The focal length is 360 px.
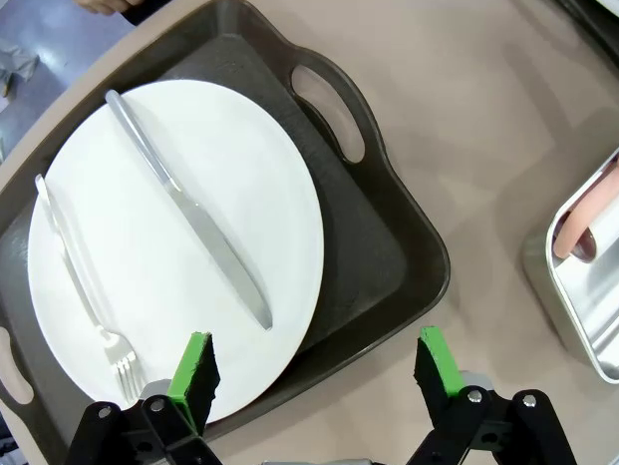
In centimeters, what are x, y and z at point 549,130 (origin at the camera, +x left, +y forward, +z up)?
(-18.7, 23.1, 8.1)

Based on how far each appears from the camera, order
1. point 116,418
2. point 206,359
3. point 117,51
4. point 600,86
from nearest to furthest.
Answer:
point 116,418 < point 206,359 < point 600,86 < point 117,51

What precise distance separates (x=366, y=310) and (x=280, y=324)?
5.7 centimetres

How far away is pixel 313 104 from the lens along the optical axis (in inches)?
10.04

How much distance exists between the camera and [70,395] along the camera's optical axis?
25.3 centimetres

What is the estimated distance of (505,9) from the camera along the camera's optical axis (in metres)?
0.247

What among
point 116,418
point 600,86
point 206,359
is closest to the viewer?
point 116,418

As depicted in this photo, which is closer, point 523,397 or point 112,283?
point 523,397

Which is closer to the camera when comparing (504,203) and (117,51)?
(504,203)

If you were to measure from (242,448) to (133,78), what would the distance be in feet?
1.001

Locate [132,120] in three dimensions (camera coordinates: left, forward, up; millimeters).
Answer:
(134, 243, 85)

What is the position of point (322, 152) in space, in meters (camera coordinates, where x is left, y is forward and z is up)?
(-0.009, 0.250, 0.056)

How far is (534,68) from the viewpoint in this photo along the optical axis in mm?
238

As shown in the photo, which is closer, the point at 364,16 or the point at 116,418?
the point at 116,418

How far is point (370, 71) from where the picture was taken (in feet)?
0.832

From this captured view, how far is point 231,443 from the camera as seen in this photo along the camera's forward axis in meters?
0.233

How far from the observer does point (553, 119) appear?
0.232 metres

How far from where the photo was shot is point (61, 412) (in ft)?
0.827

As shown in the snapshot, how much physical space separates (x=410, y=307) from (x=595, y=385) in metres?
0.181

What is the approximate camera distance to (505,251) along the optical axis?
226mm

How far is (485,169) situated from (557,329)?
0.419ft

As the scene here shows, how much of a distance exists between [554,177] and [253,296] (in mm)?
236

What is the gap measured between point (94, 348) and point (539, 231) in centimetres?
33.9
